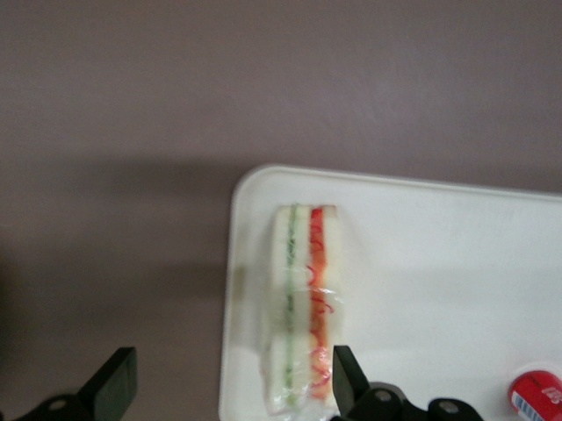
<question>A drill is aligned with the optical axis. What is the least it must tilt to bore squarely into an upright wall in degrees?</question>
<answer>78°.</answer>
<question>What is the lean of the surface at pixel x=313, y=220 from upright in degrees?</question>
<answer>38°.</answer>
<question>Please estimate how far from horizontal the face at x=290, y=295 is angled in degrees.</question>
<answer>36°.</answer>
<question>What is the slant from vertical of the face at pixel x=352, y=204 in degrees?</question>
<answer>90°.</answer>
